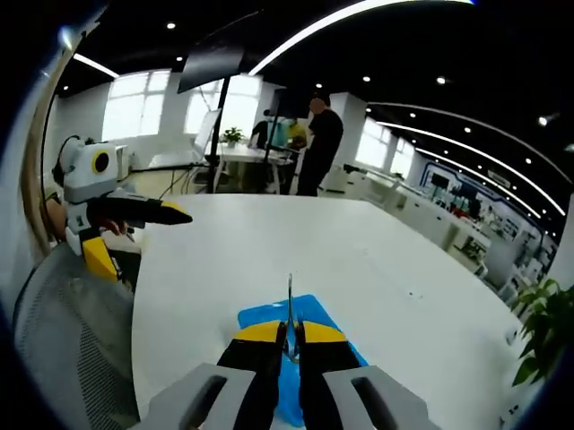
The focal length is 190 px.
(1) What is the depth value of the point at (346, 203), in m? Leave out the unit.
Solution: 1.007
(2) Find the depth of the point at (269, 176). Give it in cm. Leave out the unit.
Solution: 244.7
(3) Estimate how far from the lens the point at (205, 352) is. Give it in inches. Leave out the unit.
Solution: 8.0
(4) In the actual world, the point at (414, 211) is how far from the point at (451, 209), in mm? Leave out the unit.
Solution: 3320
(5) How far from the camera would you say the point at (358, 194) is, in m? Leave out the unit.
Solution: 3.057
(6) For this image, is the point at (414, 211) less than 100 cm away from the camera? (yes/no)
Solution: no
